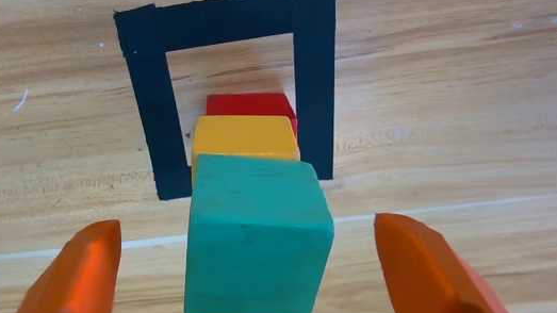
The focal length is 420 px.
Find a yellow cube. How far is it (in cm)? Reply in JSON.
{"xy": [243, 136], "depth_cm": 16.1}
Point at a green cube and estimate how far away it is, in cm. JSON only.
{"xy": [260, 227], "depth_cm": 11.3}
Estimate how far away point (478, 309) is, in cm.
8.8
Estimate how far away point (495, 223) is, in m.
0.258
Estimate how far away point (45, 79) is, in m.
0.210
